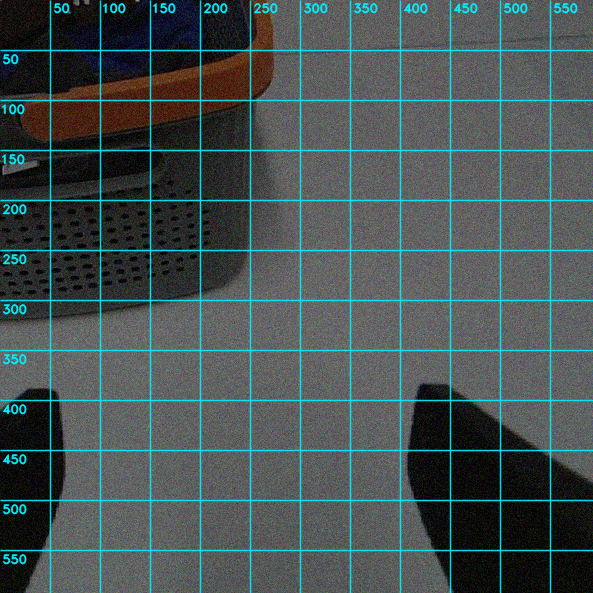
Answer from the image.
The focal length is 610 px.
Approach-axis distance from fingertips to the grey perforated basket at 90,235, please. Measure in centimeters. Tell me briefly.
Around 26.9 cm to go.

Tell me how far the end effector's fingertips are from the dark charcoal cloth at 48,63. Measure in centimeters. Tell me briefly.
Distance is 42.7 cm.

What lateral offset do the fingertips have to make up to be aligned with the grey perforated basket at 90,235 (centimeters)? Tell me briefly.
Roughly 8.8 cm left.

